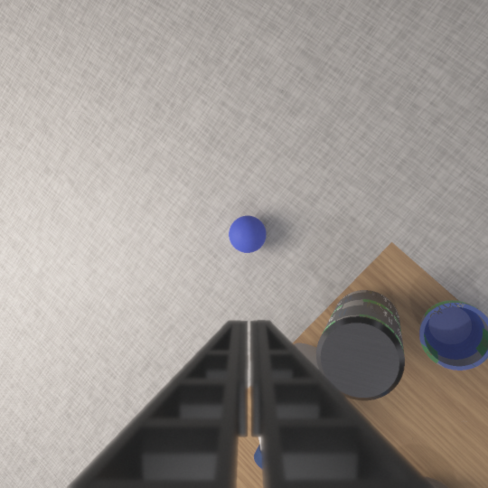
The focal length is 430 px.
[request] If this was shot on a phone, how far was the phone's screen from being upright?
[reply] 71°
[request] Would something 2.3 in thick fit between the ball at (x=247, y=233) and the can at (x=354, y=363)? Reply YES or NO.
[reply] YES
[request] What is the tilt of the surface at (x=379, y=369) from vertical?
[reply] 90°
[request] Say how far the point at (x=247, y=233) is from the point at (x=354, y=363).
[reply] 6.6 in
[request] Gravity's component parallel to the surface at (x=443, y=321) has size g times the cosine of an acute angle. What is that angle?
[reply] 90°
